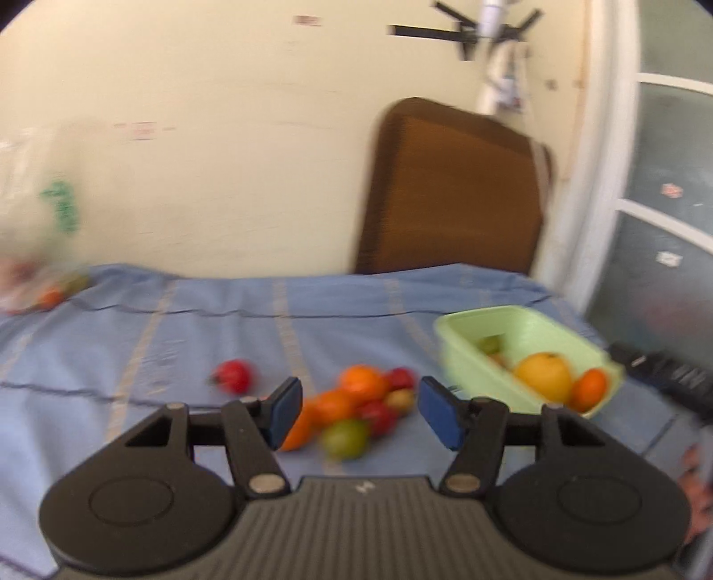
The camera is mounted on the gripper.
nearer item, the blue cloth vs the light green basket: the blue cloth
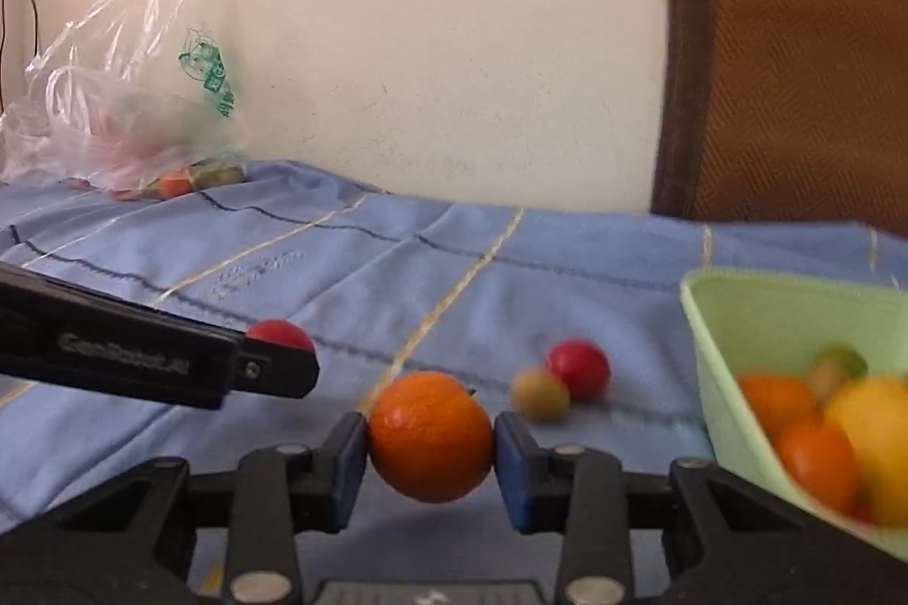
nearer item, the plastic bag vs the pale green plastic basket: the pale green plastic basket
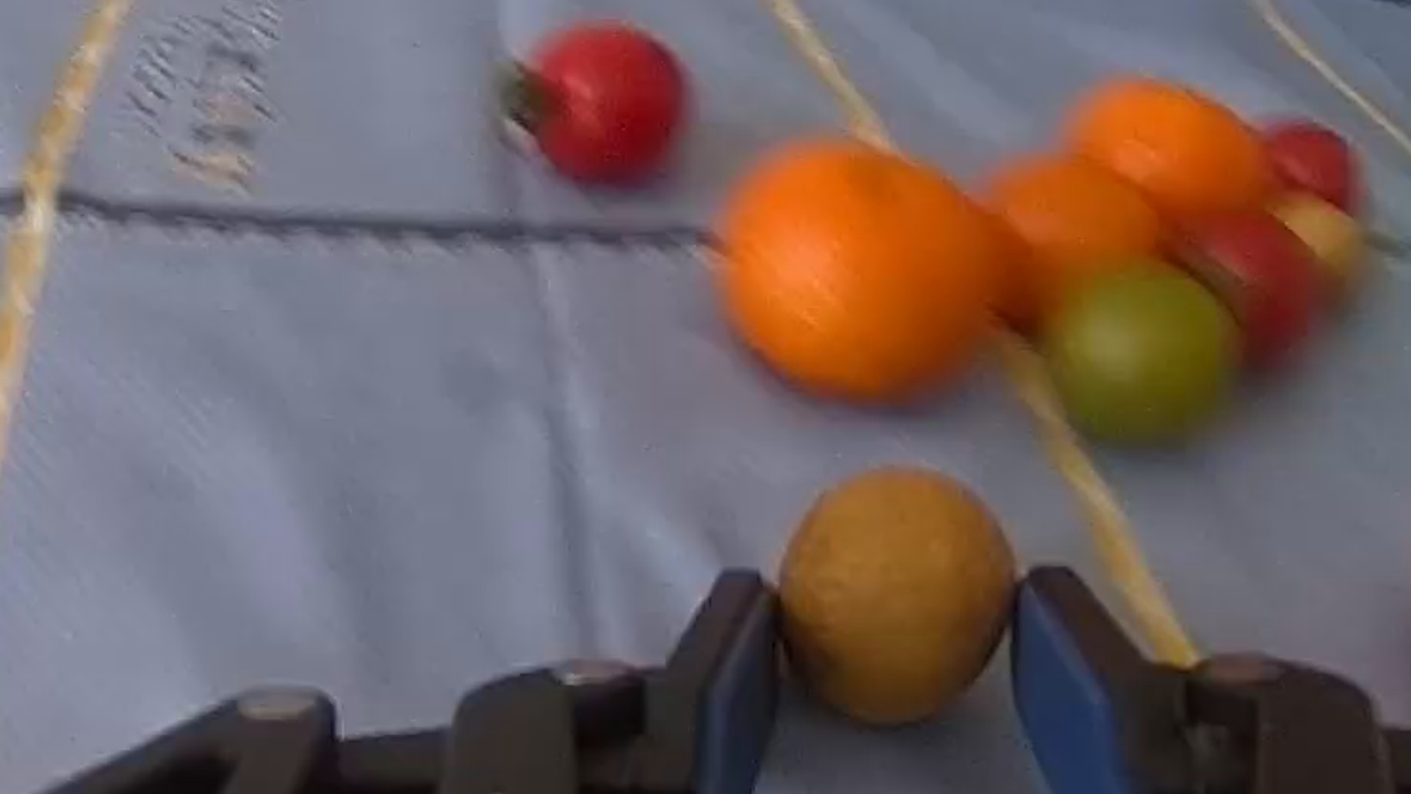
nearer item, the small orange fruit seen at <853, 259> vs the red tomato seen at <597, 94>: the small orange fruit
